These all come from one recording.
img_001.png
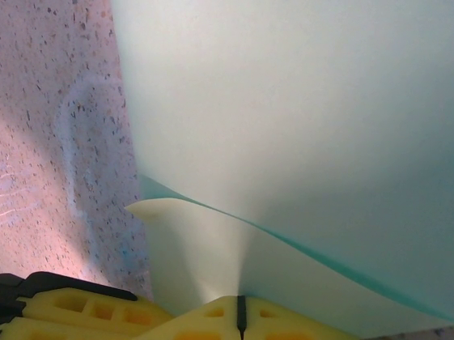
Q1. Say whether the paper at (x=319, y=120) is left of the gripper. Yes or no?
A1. No.

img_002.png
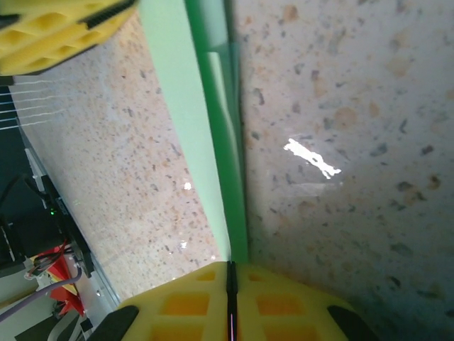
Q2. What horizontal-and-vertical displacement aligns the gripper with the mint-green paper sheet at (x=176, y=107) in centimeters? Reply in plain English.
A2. 2.0 centimeters to the left and 5.0 centimeters up in the gripper's frame.

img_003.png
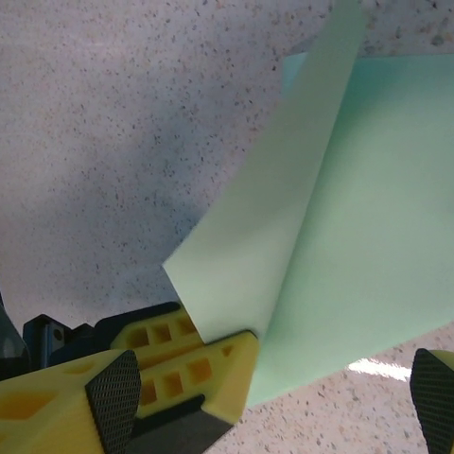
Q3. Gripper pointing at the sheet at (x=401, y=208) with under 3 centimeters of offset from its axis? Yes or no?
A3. No.

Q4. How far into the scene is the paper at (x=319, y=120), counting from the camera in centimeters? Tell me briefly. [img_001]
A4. Somewhere near 6.4 centimeters.

